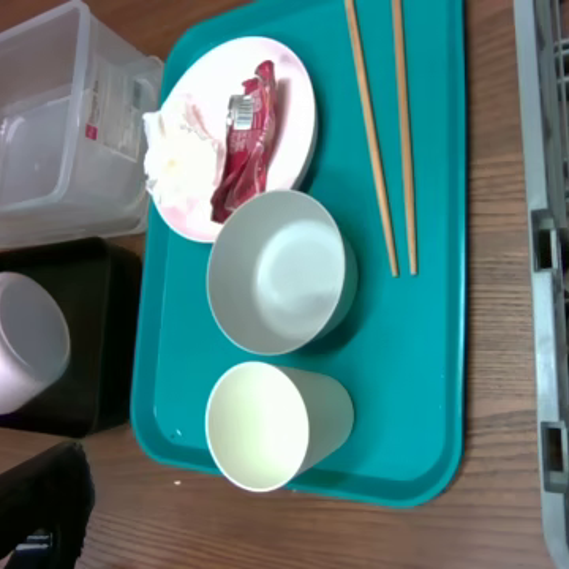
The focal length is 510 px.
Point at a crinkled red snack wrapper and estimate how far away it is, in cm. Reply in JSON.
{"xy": [248, 141], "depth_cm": 43.7}
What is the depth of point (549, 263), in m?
0.24
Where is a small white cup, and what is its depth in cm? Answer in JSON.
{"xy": [280, 413], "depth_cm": 30.6}
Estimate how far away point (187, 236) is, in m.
0.45
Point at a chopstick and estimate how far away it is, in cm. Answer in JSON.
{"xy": [375, 155], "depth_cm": 38.9}
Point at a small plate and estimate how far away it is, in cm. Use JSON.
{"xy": [223, 68], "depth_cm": 46.7}
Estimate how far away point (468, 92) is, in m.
0.37
